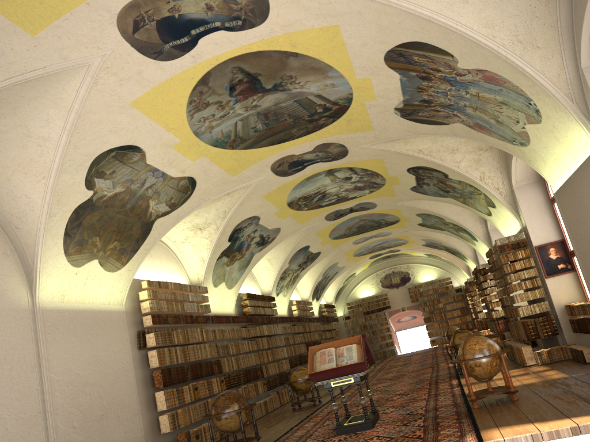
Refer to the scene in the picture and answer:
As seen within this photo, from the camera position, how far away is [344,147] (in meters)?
15.2

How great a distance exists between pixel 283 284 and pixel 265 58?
18.1m

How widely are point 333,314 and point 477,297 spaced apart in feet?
39.2

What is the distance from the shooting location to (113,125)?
33.3 feet

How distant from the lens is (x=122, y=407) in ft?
41.1

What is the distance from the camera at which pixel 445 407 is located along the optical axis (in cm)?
1131

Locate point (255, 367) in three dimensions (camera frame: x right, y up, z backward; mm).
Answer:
(-1704, -5890, -22055)

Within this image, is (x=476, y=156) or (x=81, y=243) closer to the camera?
(x=81, y=243)

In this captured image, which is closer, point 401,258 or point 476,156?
point 476,156

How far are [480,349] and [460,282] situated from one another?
3100 cm

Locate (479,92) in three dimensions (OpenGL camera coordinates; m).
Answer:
(3.67, 2.76, -10.18)

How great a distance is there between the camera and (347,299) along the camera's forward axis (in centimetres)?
4218

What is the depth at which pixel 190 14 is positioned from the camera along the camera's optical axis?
826 cm

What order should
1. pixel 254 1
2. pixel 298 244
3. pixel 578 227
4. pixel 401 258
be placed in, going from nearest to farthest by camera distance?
pixel 254 1 → pixel 578 227 → pixel 298 244 → pixel 401 258

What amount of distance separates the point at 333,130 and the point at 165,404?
8583 millimetres

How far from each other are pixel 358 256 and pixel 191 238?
19949 mm

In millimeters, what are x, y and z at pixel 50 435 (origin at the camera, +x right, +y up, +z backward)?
(-4861, -4072, -10178)

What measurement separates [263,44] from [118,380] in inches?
344

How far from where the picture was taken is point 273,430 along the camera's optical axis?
14.3 metres

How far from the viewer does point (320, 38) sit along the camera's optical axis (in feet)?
30.8

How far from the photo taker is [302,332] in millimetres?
29440

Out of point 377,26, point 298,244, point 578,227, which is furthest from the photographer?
point 298,244
